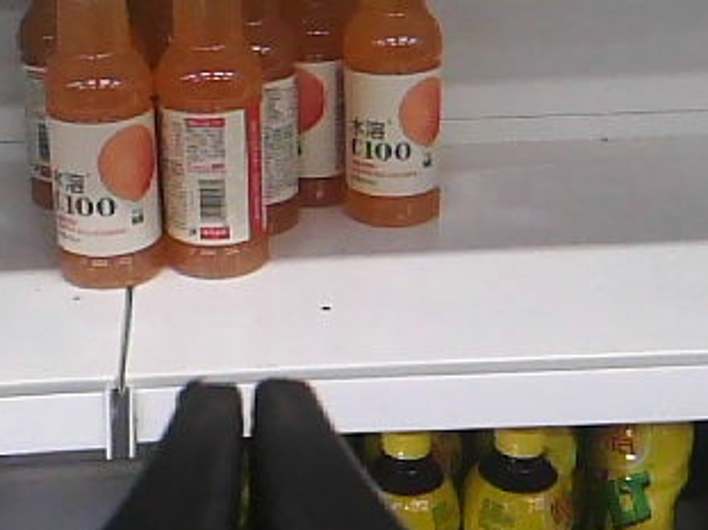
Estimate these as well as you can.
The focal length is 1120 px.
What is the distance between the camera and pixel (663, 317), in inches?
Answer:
25.3 inches
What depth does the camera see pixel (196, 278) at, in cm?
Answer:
67.1 centimeters
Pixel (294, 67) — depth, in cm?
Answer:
70.7 centimeters
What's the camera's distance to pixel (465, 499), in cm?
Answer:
72.4 centimeters
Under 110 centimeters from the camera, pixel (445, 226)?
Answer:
yes
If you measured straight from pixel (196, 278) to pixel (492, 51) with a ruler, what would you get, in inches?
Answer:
13.3 inches
